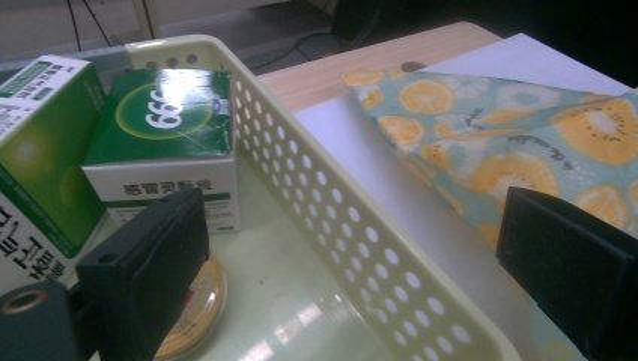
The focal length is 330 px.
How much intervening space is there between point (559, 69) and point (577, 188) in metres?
0.446

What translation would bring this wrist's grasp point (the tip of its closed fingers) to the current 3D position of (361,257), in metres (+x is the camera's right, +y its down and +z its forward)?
(0.015, 0.037, 0.074)

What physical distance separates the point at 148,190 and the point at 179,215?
12.8 centimetres

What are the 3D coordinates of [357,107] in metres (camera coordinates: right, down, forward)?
(0.042, -0.081, 0.362)

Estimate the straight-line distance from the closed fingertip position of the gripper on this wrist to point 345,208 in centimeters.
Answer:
7.1

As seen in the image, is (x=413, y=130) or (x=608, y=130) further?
(x=413, y=130)

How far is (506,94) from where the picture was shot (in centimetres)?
28.8

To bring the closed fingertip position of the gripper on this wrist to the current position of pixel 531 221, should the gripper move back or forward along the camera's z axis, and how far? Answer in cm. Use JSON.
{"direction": "back", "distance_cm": 3.4}

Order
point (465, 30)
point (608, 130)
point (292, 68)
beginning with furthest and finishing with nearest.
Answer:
point (465, 30), point (292, 68), point (608, 130)

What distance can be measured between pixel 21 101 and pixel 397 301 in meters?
0.219

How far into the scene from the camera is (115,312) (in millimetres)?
57

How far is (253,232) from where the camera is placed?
0.239 m

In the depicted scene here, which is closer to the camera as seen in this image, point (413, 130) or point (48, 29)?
point (413, 130)

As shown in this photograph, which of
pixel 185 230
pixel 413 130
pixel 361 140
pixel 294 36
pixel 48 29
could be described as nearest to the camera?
pixel 185 230

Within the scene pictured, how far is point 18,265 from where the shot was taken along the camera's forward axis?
0.162 meters

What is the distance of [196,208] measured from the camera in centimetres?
8.3

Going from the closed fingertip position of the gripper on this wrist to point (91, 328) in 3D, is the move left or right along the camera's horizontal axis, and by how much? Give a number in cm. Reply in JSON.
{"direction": "left", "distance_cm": 4.9}

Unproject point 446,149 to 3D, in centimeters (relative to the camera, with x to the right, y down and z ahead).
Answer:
(8.2, -2.0, 21.1)

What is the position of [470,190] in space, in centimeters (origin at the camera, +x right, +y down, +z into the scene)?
(9.0, 0.6, 19.5)

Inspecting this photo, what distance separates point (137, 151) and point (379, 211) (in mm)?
133

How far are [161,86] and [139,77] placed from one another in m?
0.018

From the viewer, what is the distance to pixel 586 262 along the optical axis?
0.066m

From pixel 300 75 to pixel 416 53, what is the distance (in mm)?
204

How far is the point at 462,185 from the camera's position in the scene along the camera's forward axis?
20.0 centimetres

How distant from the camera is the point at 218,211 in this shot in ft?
0.701

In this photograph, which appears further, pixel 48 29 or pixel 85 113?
pixel 48 29

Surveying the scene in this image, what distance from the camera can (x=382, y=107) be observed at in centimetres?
30.3
